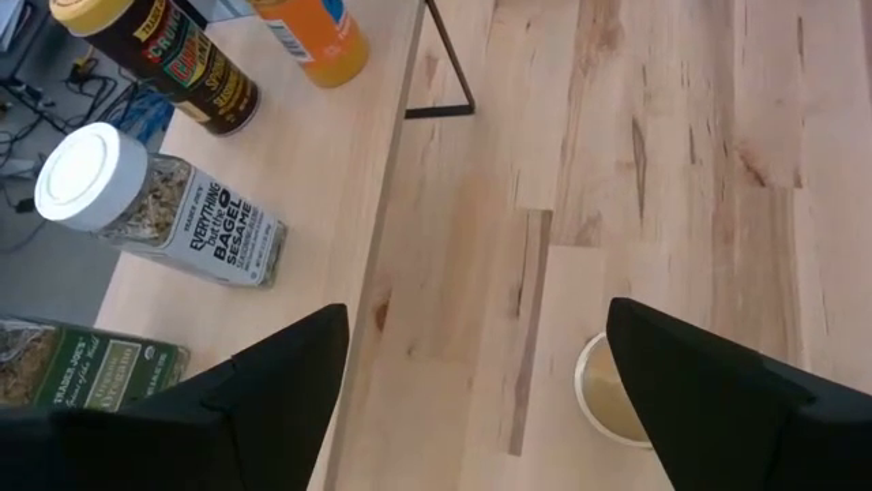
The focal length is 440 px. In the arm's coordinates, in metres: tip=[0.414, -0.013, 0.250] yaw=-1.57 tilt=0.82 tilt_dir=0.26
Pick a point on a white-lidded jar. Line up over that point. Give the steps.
White-lidded jar: pixel (128, 195)
Going straight down, the gripper lands at: (543, 412)
Gap right in the picture ≈ -0.141 m
Gap up in the picture ≈ 0.065 m
Picture right, in the arm's axes = (cos(yaw), sin(yaw)) = (cos(-1.57), sin(-1.57)) = (0.001, -1.000)
Picture up, in the arm's axes = (-sin(yaw), cos(yaw)) = (1.000, 0.001)
Move = gap right × picture right + gap up × picture up = -0.141 × (0.001, -1.000) + 0.065 × (1.000, 0.001) = (0.065, 0.141) m
New position = tip + move = (0.414, -0.013) + (0.065, 0.141) = (0.479, 0.128) m
Length of the move = √(0.065² + 0.141²) = 0.155 m
Lined up to begin with (within 0.02 m)? 0.155 ≥ 0.02, so no
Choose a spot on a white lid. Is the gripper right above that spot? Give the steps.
White lid: pixel (91, 175)
Going straight down, the gripper lands at: (543, 412)
Gap right in the picture ≈ -0.150 m
Gap up in the picture ≈ 0.069 m
Picture right, in the arm's axes = (cos(yaw), sin(yaw)) = (cos(-1.57), sin(-1.57)) = (0.001, -1.000)
Picture up, in the arm's axes = (-sin(yaw), cos(yaw)) = (1.000, 0.001)
Move = gap right × picture right + gap up × picture up = -0.150 × (0.001, -1.000) + 0.069 × (1.000, 0.001) = (0.069, 0.150) m
New position = tip + move = (0.414, -0.013) + (0.069, 0.150) = (0.483, 0.137) m
Length of the move = √(0.069² + 0.150²) = 0.165 m
Lined up (within 0.02 m)? 0.165 ≥ 0.02, so no
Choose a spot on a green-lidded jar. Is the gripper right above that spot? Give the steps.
Green-lidded jar: pixel (71, 366)
Going straight down, the gripper lands at: (543, 412)
Gap right in the picture ≈ -0.198 m
Gap up in the picture ≈ 0.007 m
Picture right, in the arm's axes = (cos(yaw), sin(yaw)) = (cos(-1.57), sin(-1.57)) = (0.001, -1.000)
Picture up, in the arm's axes = (-sin(yaw), cos(yaw)) = (1.000, 0.001)
Move = gap right × picture right + gap up × picture up = -0.198 × (0.001, -1.000) + 0.007 × (1.000, 0.001) = (0.007, 0.198) m
New position = tip + move = (0.414, -0.013) + (0.007, 0.198) = (0.421, 0.185) m
Length of the move = √(0.007² + 0.198²) = 0.198 m
Lined up (within 0.02 m)? 0.198 ≥ 0.02, so no
